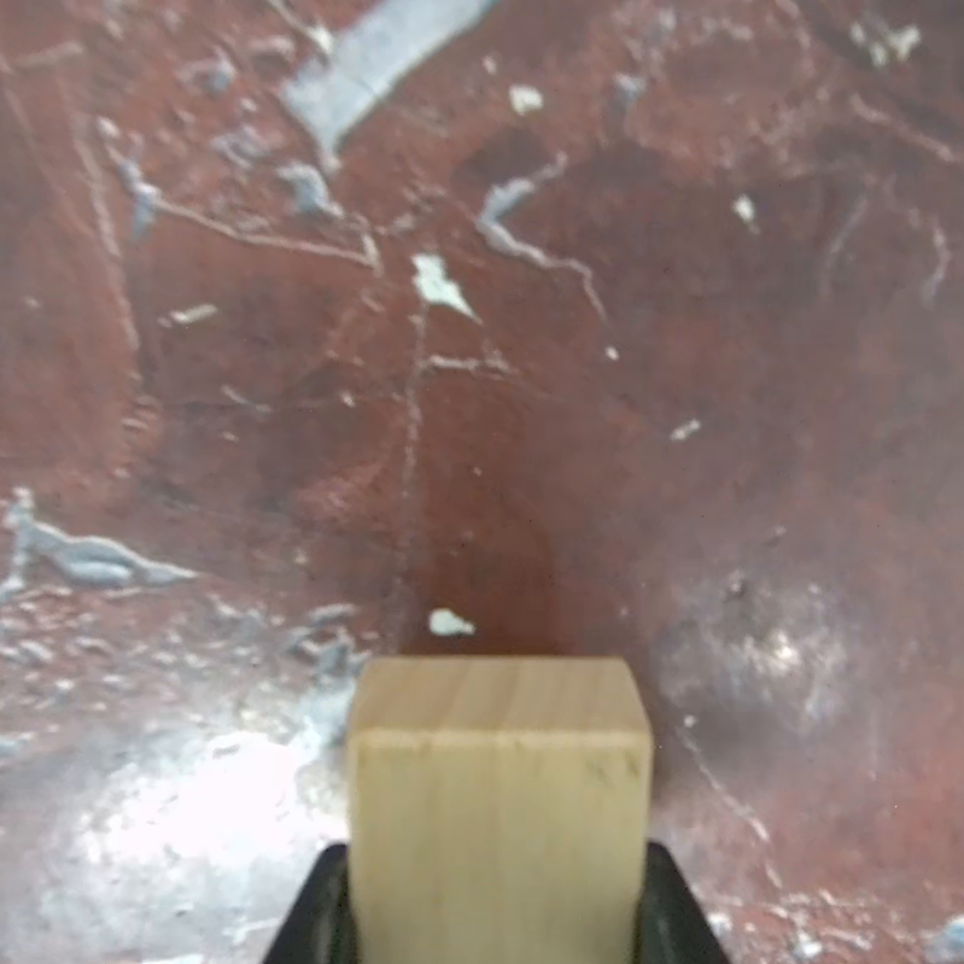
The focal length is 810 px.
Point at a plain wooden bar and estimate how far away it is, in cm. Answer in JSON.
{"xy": [495, 751], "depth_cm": 8.2}
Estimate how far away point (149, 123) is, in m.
0.093
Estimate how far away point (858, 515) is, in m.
0.104
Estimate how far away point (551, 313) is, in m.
0.098
